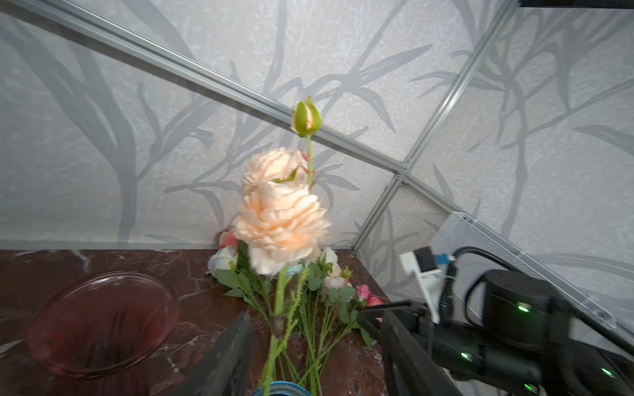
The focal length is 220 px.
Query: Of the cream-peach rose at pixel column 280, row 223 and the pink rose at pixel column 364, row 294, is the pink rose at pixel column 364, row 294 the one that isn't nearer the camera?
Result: yes
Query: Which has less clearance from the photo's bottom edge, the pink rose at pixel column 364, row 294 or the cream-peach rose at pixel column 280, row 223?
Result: the pink rose
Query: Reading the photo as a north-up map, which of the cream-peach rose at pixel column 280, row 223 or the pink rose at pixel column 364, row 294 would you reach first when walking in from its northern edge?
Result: the cream-peach rose
